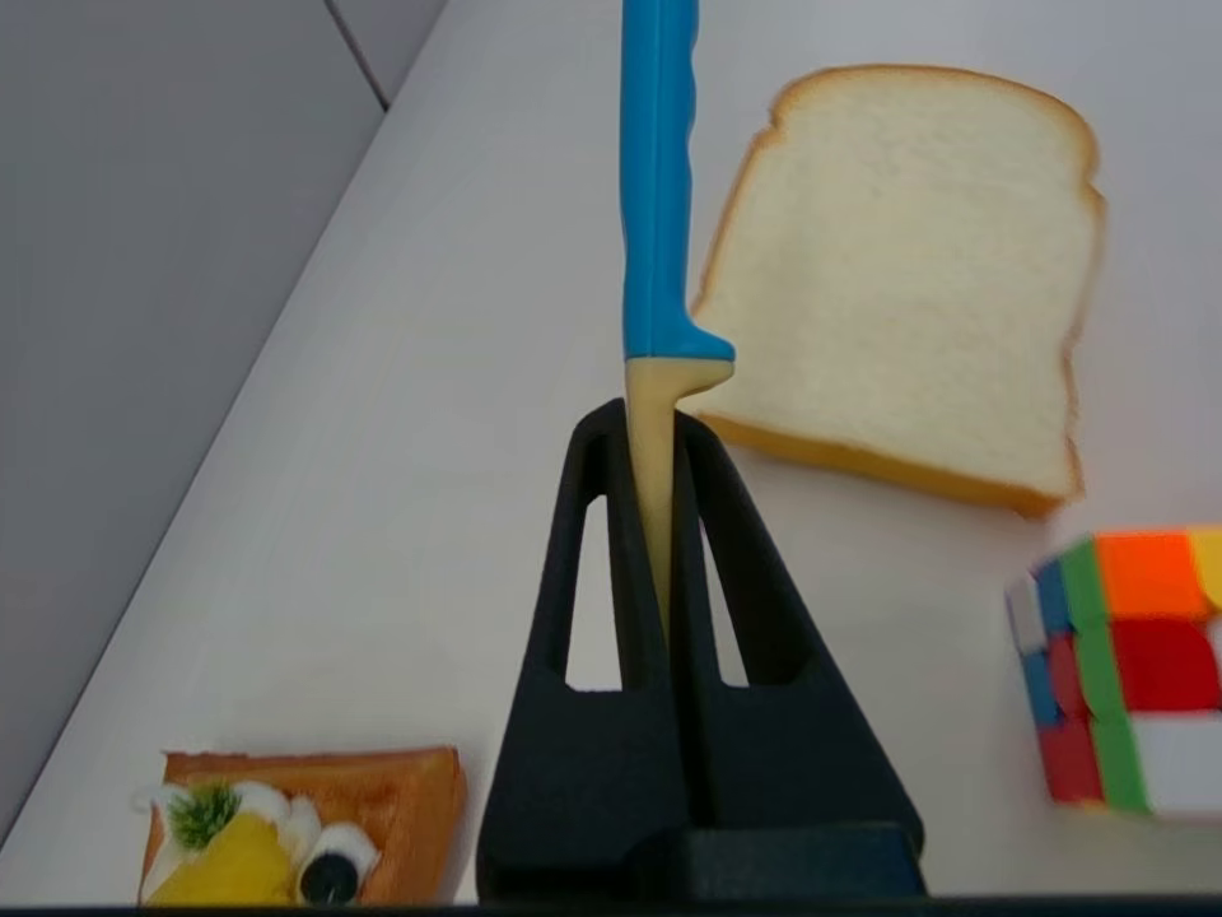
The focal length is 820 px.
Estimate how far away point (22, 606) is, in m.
0.246
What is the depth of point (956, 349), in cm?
22.2
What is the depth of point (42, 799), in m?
0.264
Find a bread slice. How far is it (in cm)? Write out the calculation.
Pixel: (906, 274)
Opposite edges: (719, 229), (1083, 313)
Size in the image = sqrt((1083 - 719)^2 + (313 - 229)^2) = 374 px
Real size ≈ 10.2 cm
Depth = focal length * real size / size in the image = 820 * 10.2 / 374 = 22.4 cm
